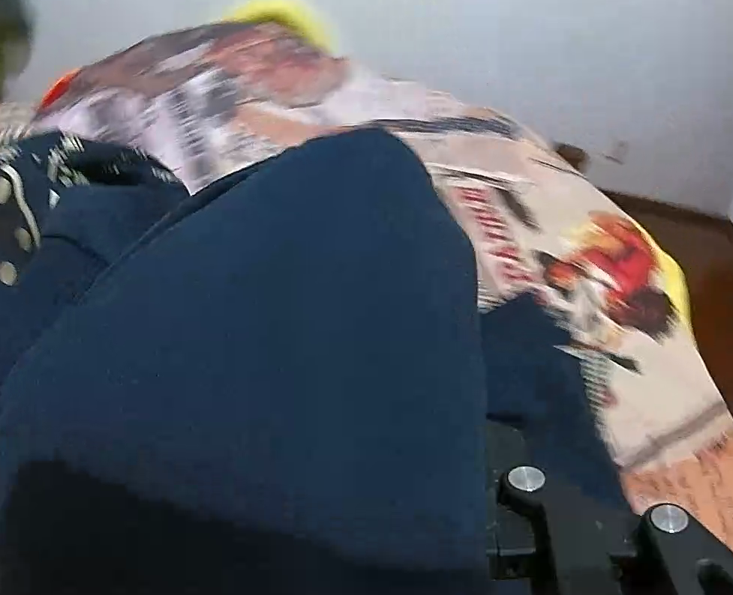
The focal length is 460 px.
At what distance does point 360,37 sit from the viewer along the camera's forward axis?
3.965 feet

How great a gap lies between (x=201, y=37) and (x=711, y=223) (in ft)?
7.356

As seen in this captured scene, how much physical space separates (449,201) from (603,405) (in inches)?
8.97

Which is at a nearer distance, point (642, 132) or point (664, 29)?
point (664, 29)

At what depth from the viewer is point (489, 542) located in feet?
0.203

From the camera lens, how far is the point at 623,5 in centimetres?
108.1

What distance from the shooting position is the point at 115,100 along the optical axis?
0.461 metres

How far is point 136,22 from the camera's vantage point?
1.095 meters

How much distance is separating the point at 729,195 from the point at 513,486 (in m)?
2.362

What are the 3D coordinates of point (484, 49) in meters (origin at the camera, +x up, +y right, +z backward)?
(0.765, 0.341, -1.236)

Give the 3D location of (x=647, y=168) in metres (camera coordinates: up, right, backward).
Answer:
(0.521, 1.120, -1.560)

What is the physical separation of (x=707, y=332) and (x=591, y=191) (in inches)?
44.83

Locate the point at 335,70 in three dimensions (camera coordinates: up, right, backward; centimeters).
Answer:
(30.7, -5.0, -57.4)

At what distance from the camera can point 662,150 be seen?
1.494 metres

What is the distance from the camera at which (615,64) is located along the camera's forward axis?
1.246 m

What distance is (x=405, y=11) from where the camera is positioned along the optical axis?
45.24 inches

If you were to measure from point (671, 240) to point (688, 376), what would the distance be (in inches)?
63.44

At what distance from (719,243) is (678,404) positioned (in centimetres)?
195.3

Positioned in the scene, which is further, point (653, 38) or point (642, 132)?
point (642, 132)

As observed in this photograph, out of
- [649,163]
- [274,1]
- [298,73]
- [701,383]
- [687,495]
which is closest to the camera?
[687,495]

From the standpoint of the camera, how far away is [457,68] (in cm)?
128.7

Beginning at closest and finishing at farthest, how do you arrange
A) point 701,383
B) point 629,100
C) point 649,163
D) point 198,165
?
1. point 701,383
2. point 198,165
3. point 629,100
4. point 649,163
